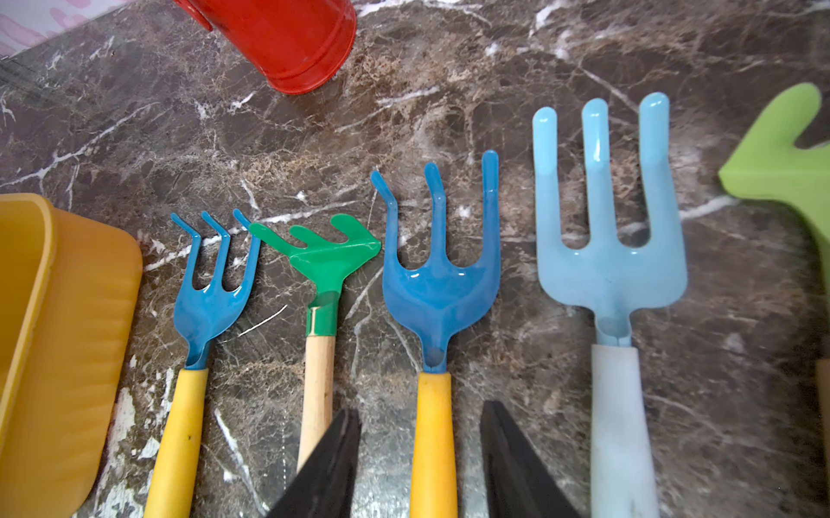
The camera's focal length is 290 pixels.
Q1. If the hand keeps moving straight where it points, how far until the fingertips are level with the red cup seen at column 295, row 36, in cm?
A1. ~18.5 cm

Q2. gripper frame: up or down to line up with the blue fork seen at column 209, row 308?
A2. Down

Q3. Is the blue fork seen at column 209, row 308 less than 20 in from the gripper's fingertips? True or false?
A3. True

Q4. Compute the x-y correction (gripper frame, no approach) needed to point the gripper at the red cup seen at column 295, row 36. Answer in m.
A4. Left by 0.088 m / up by 0.128 m

